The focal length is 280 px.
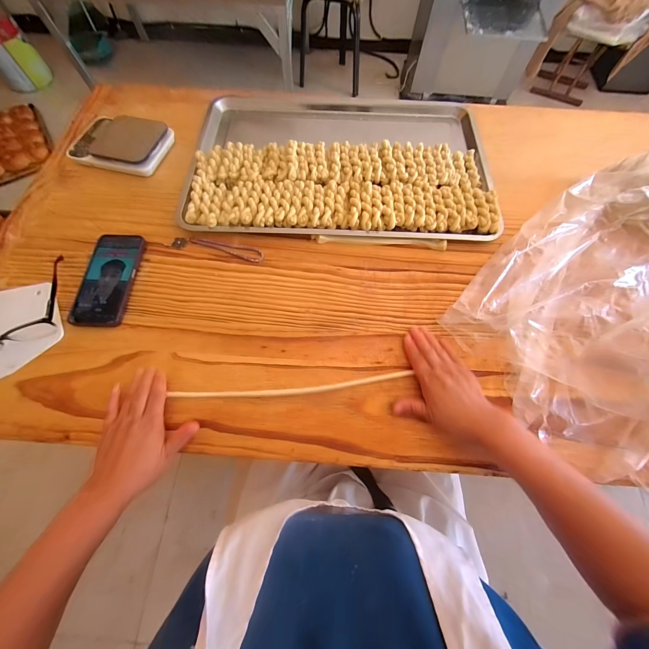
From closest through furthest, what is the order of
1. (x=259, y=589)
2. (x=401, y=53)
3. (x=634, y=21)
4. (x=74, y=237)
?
1. (x=259, y=589)
2. (x=74, y=237)
3. (x=634, y=21)
4. (x=401, y=53)

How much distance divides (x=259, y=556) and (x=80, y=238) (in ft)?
1.838

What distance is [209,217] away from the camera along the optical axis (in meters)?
0.472

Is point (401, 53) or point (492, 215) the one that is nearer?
point (492, 215)

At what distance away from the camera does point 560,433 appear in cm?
35.5

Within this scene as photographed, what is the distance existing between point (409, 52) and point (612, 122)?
1.292m

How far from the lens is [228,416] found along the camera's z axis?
0.378 meters

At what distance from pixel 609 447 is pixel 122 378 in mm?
628

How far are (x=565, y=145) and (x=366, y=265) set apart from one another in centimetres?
50.0

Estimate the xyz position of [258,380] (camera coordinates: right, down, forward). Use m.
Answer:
(-0.093, 0.079, 0.396)

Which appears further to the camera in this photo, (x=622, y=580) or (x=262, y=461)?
(x=262, y=461)

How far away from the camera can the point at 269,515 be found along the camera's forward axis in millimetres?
270

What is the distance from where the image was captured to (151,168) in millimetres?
529

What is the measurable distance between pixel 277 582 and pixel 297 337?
27.2 cm

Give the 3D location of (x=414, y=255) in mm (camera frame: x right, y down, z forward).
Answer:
(153, -118, 479)

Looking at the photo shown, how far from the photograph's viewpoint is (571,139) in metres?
0.567

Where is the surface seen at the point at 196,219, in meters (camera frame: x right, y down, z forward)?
(-0.217, -0.178, 0.477)

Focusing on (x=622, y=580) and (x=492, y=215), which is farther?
(x=492, y=215)

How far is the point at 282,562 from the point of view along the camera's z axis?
9.18 inches

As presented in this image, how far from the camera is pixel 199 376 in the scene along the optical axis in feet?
1.308

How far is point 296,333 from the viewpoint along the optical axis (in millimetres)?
424

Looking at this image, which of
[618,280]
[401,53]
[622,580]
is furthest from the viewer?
[401,53]

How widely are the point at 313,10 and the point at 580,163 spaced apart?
67.32 inches
